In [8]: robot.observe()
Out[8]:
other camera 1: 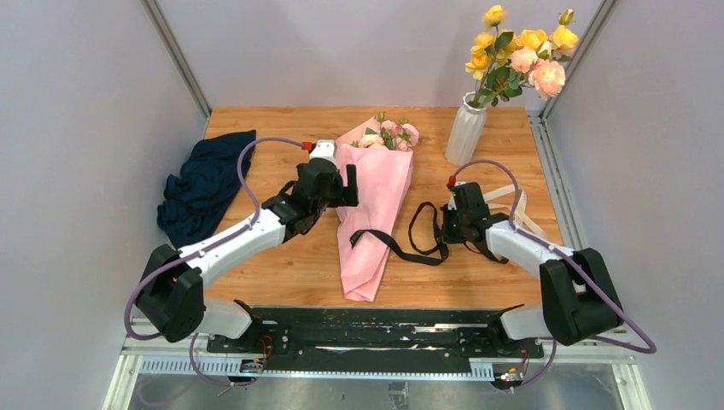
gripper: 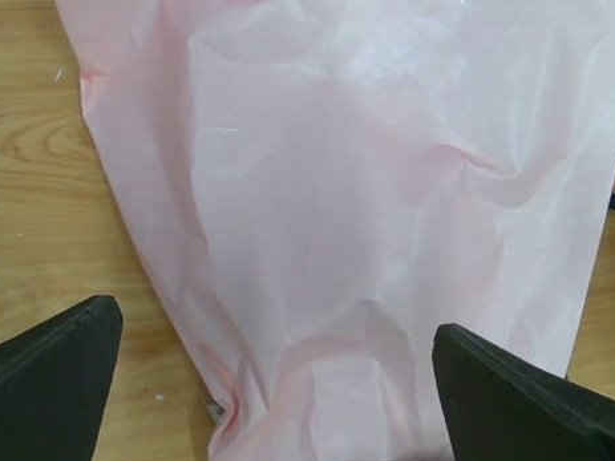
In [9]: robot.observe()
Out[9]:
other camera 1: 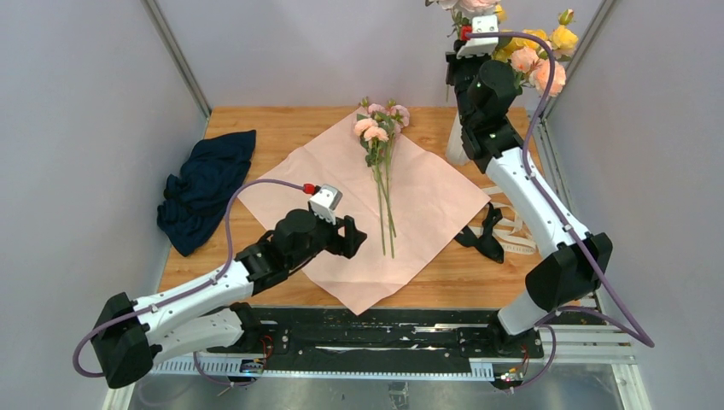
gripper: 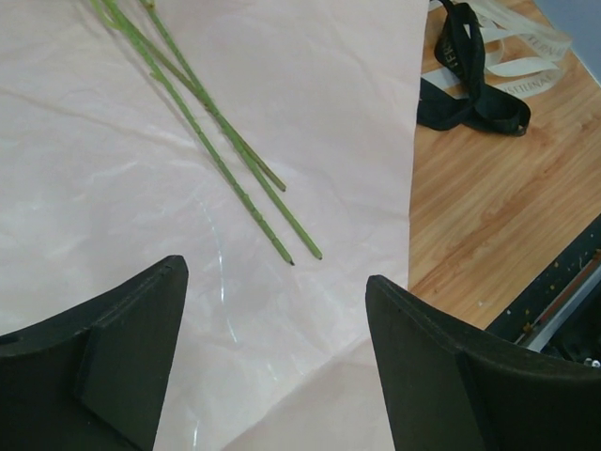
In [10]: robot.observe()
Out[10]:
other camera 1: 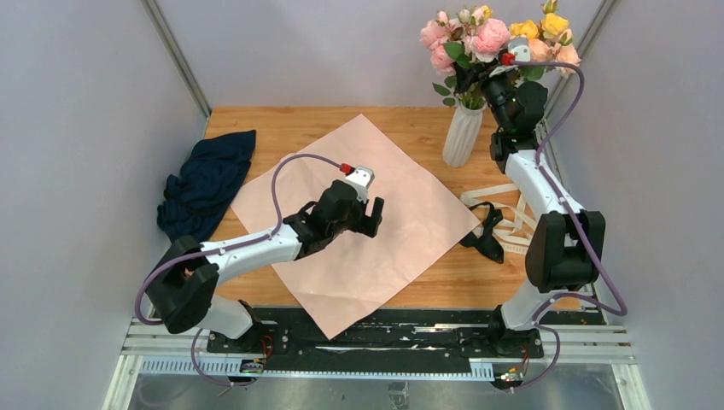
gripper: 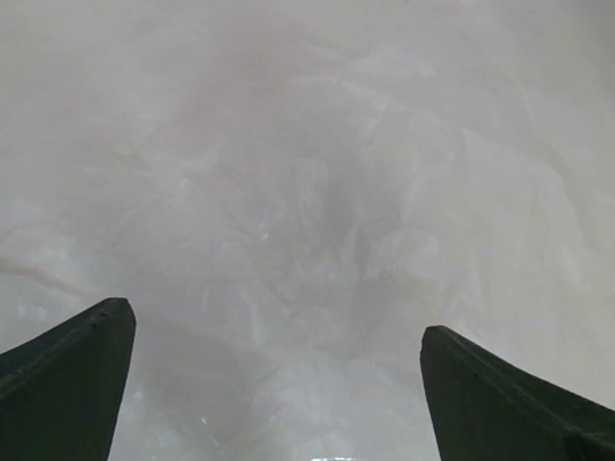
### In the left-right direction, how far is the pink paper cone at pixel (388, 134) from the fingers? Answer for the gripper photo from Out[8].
right: 50 mm

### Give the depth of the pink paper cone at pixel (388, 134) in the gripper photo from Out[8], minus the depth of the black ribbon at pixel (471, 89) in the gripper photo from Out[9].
-171 mm

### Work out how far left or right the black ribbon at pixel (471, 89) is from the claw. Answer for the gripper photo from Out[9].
right: 202 mm

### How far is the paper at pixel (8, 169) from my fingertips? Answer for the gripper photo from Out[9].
233 mm

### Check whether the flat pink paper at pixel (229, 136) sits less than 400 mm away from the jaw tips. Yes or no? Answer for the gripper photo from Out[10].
yes

